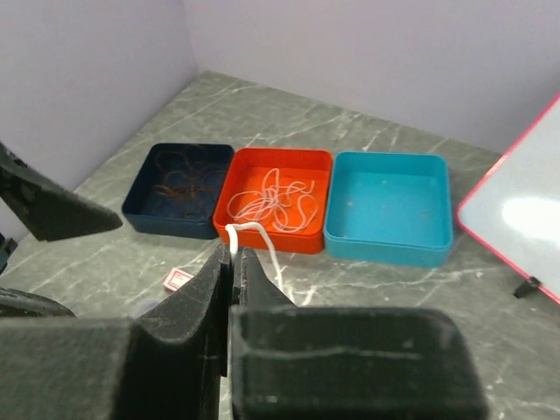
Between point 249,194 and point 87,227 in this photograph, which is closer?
point 87,227

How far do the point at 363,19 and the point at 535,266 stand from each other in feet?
1.569

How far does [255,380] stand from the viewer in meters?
0.030

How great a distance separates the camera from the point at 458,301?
564 mm

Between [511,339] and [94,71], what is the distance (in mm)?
870

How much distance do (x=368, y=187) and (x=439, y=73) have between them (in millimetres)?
228

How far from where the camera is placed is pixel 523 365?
0.506 metres

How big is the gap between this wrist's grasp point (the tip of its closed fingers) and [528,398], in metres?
0.509

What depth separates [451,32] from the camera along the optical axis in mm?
614

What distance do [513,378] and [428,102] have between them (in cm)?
47.0

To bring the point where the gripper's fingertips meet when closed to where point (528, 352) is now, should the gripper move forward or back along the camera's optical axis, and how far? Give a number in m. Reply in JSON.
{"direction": "forward", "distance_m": 0.366}

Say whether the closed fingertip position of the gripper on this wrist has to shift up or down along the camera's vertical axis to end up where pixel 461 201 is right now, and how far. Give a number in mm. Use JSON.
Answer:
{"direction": "up", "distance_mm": 32}

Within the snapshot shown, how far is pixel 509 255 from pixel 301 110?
494mm

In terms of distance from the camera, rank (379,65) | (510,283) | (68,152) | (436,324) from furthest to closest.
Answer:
(68,152) > (379,65) > (510,283) > (436,324)

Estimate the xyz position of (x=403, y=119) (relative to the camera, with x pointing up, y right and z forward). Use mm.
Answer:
(182, 246, 779)

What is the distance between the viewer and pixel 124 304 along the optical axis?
62.5cm

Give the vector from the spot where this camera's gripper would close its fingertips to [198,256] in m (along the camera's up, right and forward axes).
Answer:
(-0.065, -0.128, 0.514)

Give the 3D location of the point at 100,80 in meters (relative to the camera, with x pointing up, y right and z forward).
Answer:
(0.278, -0.387, 0.785)

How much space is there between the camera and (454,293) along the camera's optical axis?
0.570m

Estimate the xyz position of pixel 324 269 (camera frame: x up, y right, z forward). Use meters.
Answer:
(-0.095, 0.070, 0.619)

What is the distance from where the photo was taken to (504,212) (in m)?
0.577

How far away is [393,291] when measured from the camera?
58.3cm

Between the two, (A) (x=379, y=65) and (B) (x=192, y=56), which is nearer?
(A) (x=379, y=65)

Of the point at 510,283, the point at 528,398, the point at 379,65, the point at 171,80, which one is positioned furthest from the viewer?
the point at 171,80

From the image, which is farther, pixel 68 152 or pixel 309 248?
pixel 68 152

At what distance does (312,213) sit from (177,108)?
18.45 inches

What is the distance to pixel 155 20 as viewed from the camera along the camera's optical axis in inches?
33.32
